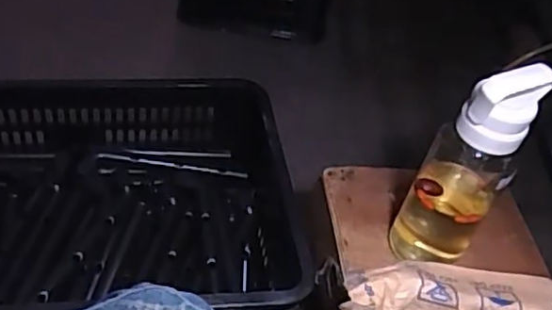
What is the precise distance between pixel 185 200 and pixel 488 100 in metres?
0.415

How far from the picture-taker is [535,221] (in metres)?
1.226

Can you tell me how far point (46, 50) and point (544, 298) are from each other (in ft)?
5.185

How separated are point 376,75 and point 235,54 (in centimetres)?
34.1

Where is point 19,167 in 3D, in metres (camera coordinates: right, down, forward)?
(-0.355, 0.017, 0.861)

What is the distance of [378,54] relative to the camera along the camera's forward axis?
1.594m

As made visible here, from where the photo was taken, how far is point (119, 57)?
1.703 meters

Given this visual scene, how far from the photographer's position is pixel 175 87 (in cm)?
88.5

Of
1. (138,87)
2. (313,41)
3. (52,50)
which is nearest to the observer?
(138,87)

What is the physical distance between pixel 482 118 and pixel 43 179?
1.794ft

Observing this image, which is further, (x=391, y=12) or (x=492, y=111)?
(x=391, y=12)

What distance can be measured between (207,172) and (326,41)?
0.673 m

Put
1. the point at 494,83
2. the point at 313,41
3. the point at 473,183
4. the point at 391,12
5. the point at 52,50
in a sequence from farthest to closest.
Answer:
the point at 52,50 → the point at 391,12 → the point at 313,41 → the point at 473,183 → the point at 494,83

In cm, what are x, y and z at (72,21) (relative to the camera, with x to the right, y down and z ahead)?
(-56.3, -36.9, 173.4)

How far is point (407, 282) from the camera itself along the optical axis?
0.639 meters

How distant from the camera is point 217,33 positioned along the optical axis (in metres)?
1.513

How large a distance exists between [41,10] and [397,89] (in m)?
1.014

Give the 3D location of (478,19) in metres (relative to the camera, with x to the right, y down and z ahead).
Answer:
(0.481, -0.323, 1.577)

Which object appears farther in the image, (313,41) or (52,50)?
(52,50)

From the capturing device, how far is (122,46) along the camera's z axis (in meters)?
1.674

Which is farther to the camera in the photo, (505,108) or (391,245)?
(391,245)

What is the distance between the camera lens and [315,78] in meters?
1.571

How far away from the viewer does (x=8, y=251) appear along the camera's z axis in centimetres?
74.4
